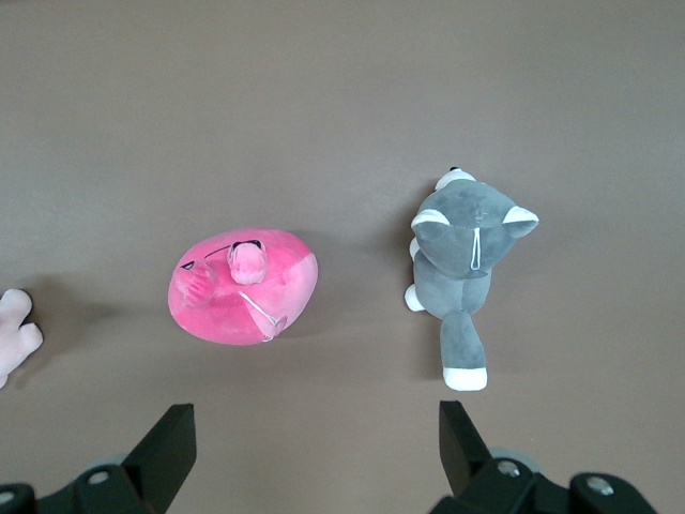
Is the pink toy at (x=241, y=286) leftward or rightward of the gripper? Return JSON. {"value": "left"}
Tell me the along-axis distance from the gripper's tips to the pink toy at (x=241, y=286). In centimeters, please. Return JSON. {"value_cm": 29.2}
